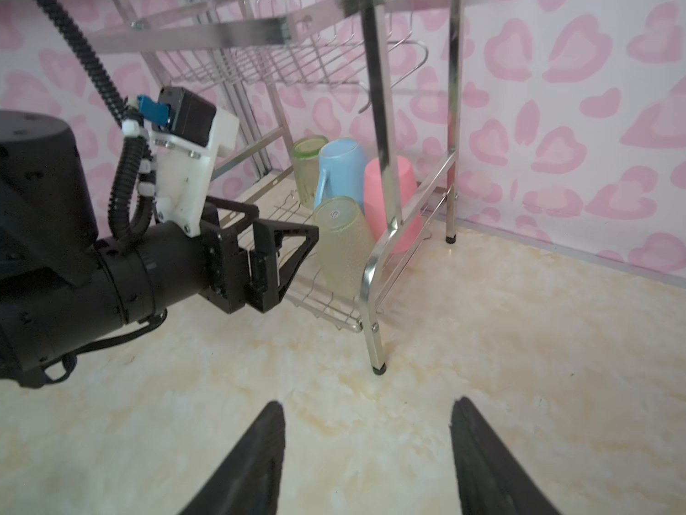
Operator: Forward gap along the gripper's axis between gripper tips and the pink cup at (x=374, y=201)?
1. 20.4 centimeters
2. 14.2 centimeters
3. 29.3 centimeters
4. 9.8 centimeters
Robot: 3
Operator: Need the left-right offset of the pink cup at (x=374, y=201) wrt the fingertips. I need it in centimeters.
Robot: right: 1.6 centimeters
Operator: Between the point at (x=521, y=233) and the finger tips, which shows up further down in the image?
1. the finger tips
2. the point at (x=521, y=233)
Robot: 1
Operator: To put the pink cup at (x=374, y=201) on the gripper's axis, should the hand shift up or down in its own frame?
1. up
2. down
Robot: 2
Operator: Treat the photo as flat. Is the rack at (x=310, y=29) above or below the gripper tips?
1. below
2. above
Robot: 2
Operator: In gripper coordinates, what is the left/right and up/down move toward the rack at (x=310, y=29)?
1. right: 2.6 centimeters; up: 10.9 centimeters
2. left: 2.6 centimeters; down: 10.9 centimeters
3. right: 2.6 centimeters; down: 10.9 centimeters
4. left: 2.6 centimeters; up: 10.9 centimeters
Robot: 4
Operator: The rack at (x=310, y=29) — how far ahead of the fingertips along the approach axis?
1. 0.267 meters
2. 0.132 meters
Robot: 2
